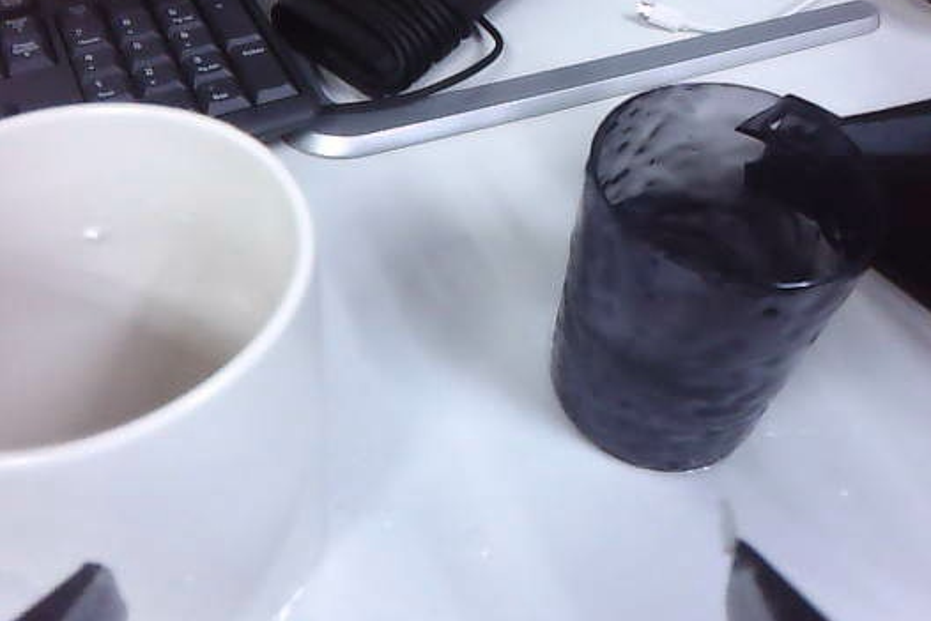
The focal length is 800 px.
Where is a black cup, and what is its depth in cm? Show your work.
Location: (730, 227)
Opposite edges: (675, 469), (757, 90)
Span in pixels = √((757 − 675)² + (469 − 90)²) = 388 px
Real span ≈ 11.7 cm
Distance = focal length × real span ÷ span in pixels = 800 × 11.7 ÷ 388 = 24.1 cm
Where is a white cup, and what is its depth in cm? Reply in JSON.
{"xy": [119, 400], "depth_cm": 22.2}
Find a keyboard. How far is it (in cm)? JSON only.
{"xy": [167, 29], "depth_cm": 34.3}
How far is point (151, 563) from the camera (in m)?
0.159
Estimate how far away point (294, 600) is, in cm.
22.4
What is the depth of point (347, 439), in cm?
25.7
